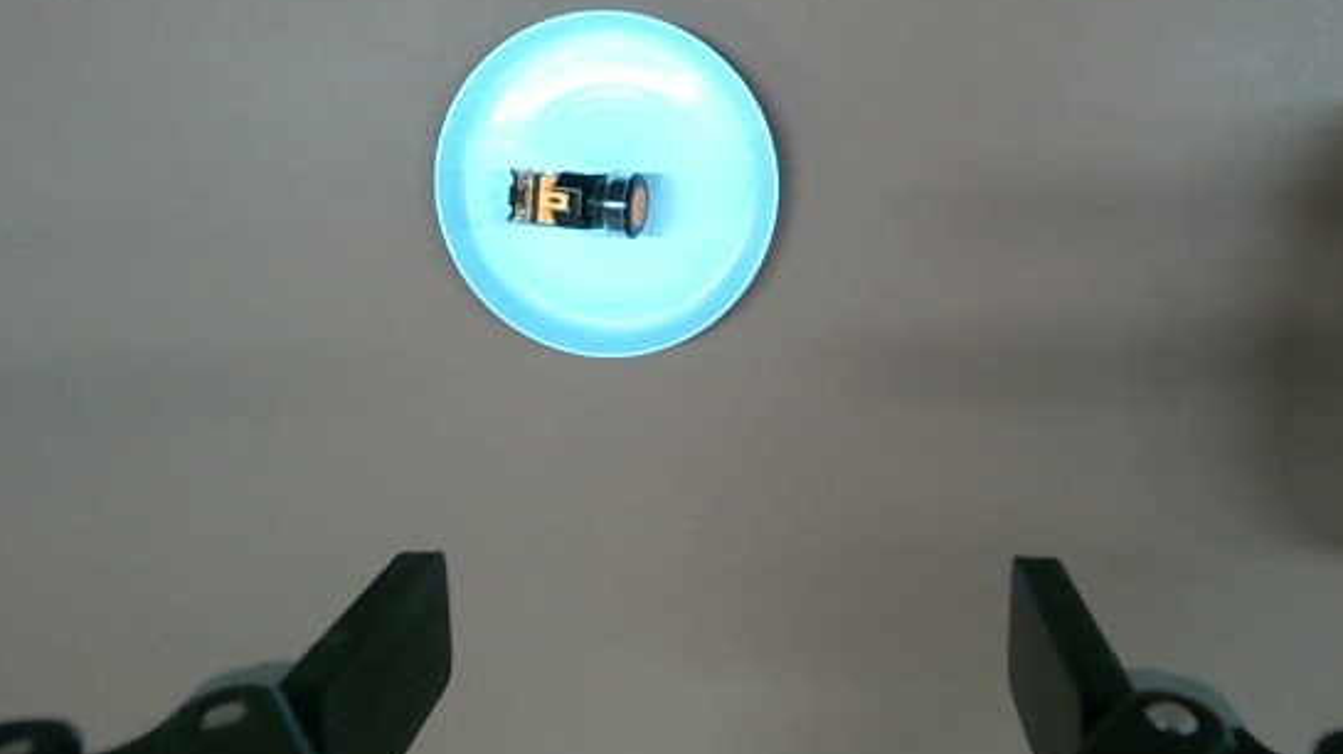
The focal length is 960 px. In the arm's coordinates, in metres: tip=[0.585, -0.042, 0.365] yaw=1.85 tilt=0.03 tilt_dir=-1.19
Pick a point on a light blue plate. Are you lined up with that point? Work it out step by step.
Light blue plate: at (602, 89)
Going straight down, the gripper lands at: (790, 300)
Gap right in the image: about -0.099 m
Gap up in the image: about 0.118 m
Image right, in the arm's axes = (cos(yaw), sin(yaw)) = (cos(1.85), sin(1.85)) = (-0.276, 0.961)
Image up, in the arm's axes = (-sin(yaw), cos(yaw)) = (-0.961, -0.276)
Move = gap right * image right + gap up * image up = -0.099 * (-0.276, 0.961) + 0.118 * (-0.961, -0.276) = (-0.086, -0.128) m
Target = tip + move = (0.585, -0.042) + (-0.086, -0.128) = (0.499, -0.170) m
Distance to move = sqrt((-0.086)^2 + (-0.128)^2) = 0.154 m
Lined up (within 0.02 m)? 0.154 >= 0.02, so no
